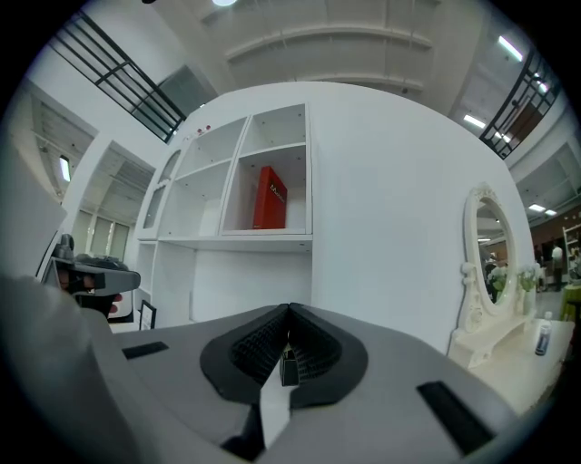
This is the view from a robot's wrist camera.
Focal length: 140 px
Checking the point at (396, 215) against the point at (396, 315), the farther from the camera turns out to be the point at (396, 215).
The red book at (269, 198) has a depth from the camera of 450 mm.
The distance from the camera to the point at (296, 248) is 454 mm.
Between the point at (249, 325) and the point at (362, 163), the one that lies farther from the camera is the point at (362, 163).
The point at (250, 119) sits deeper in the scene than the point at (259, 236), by 185 mm.
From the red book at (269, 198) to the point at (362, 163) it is 505 mm.
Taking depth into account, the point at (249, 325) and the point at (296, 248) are 388 mm apart.
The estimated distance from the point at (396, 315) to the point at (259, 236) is 573 mm.
